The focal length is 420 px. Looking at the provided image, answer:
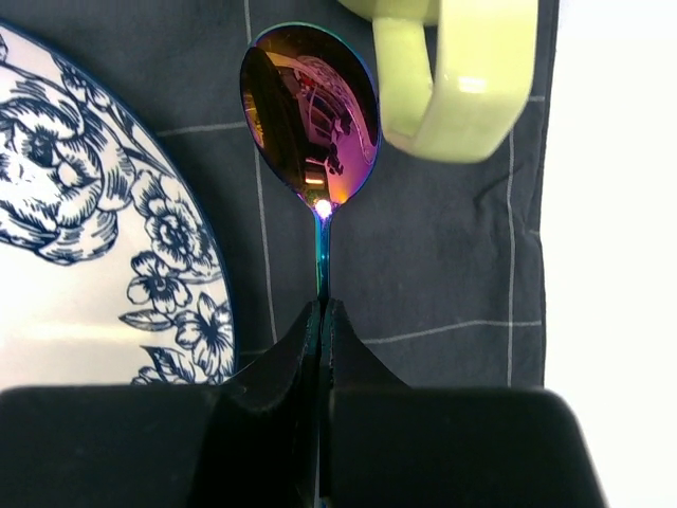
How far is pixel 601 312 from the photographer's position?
18.2 cm

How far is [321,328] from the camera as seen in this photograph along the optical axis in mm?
116

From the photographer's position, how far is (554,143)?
0.17 meters

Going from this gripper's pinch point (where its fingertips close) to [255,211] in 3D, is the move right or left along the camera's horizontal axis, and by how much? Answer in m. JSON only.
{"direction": "left", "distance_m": 0.026}

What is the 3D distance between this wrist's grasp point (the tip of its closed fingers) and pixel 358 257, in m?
0.03

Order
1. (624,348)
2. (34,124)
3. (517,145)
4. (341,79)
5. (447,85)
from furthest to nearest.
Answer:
(624,348) > (517,145) > (34,124) > (341,79) > (447,85)

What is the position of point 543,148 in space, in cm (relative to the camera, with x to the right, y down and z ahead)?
(8.0, -4.3, 16.3)

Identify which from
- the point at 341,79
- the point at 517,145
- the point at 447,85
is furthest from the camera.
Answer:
the point at 517,145

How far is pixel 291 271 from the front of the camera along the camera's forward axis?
6.37 inches

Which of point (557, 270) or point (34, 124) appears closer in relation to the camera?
point (34, 124)

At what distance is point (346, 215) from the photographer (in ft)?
0.52

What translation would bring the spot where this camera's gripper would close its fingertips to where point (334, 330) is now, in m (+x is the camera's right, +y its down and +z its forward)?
(0.004, 0.001, -0.037)

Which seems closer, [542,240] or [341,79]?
[341,79]

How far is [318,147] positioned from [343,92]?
0.65 inches

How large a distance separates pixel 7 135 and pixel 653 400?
0.29 meters

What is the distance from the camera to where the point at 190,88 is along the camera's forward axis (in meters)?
0.14

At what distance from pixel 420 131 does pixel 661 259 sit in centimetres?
16.7

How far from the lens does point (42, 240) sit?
0.15 metres

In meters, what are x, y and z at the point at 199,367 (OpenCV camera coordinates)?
(-0.053, 0.041, 0.155)

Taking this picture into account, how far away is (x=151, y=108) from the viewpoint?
14.2cm

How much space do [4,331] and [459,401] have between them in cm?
18.1

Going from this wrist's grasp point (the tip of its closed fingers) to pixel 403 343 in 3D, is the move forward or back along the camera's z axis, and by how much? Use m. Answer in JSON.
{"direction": "forward", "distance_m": 0.023}

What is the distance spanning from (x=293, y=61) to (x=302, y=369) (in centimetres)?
8.1

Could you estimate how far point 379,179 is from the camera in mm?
157

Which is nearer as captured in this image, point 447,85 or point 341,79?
point 447,85

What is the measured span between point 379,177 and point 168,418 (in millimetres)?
135

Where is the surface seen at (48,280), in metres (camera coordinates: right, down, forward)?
(-0.106, 0.009, 0.151)
